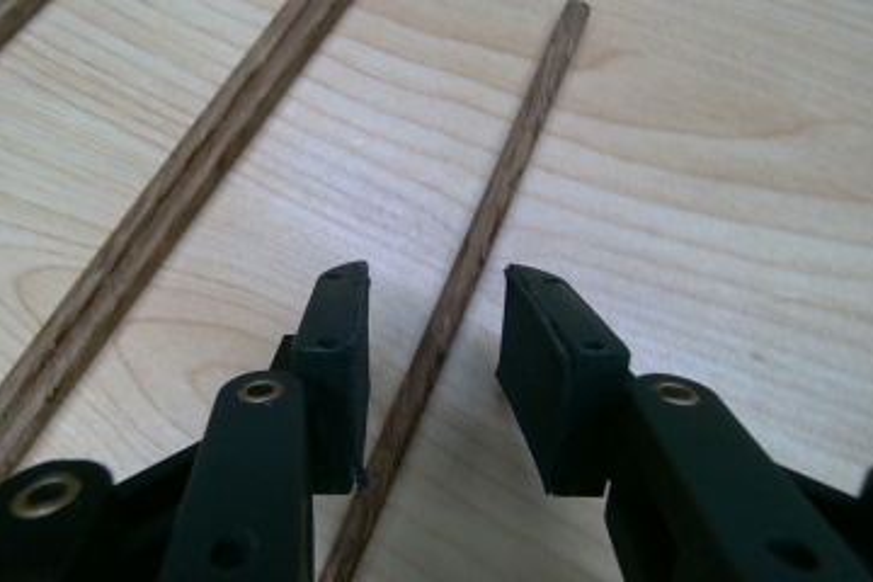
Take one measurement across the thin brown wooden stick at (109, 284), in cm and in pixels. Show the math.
Actual span ~ 1.3 cm
Endpoints: (88, 269), (131, 300)
Apparent span = sqrt((131 - 88)**2 + (300 - 269)**2) = 53 px
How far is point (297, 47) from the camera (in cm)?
14.3
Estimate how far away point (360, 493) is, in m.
0.106
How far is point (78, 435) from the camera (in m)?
0.111
